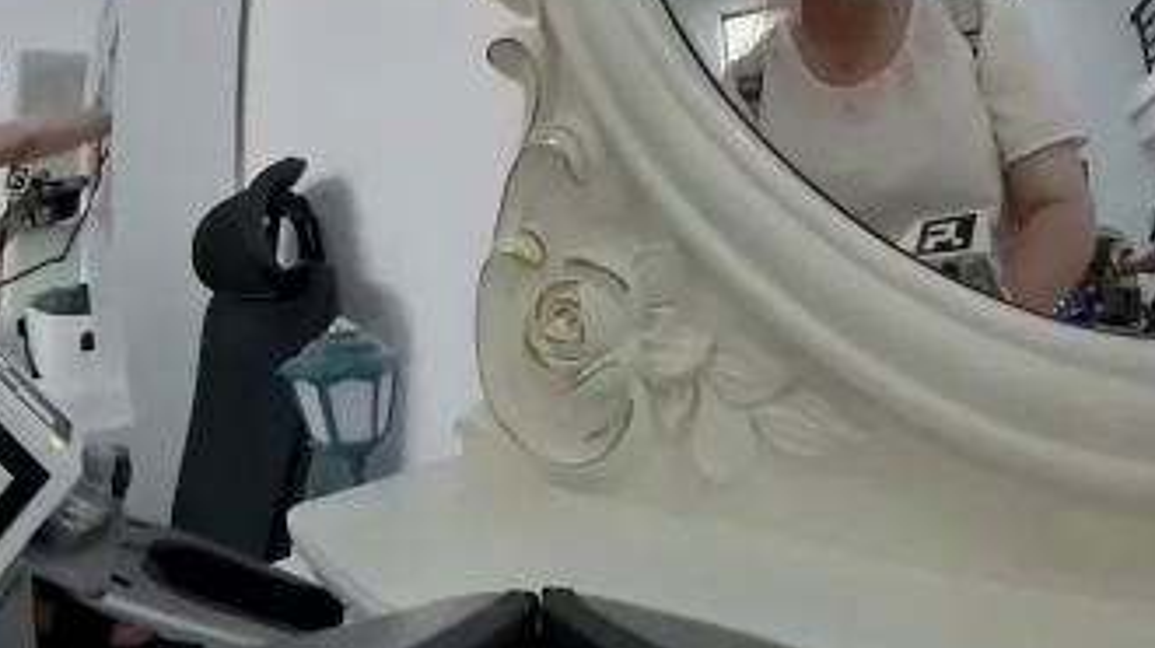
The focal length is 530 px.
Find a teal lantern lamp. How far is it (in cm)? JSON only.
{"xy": [344, 383], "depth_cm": 31.8}
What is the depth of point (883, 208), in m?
0.202
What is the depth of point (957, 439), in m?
0.165
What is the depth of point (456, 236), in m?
0.492
